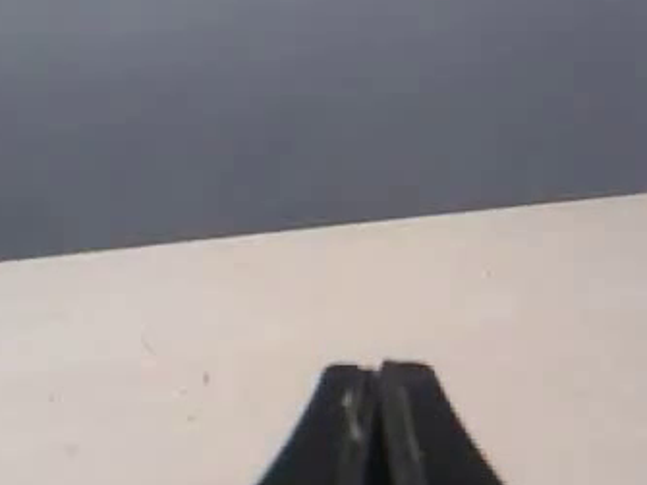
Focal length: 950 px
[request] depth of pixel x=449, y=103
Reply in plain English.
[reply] Maybe 95.7 centimetres.
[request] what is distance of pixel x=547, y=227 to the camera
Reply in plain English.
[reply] It's roughly 70.0 centimetres from the lens.
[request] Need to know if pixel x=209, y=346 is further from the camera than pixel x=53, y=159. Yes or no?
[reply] no
